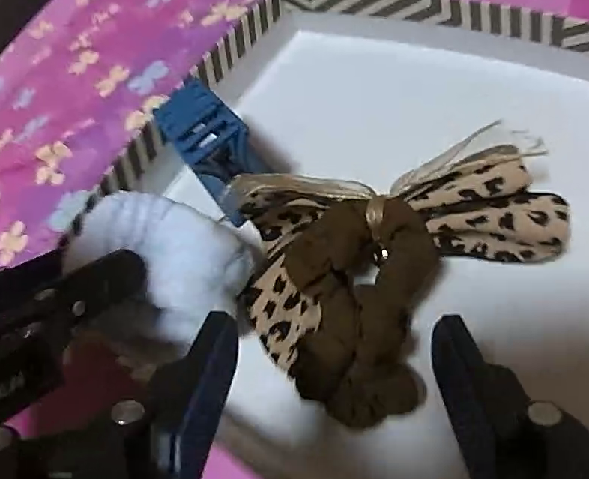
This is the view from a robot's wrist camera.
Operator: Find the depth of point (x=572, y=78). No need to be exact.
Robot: 8 inches
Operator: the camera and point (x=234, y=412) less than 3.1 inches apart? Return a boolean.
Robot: false
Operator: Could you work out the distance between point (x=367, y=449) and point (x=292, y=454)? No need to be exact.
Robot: 1 inch
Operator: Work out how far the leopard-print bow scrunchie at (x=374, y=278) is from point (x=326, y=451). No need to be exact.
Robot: 3 inches
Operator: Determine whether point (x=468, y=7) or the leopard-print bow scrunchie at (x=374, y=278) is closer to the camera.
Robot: the leopard-print bow scrunchie at (x=374, y=278)
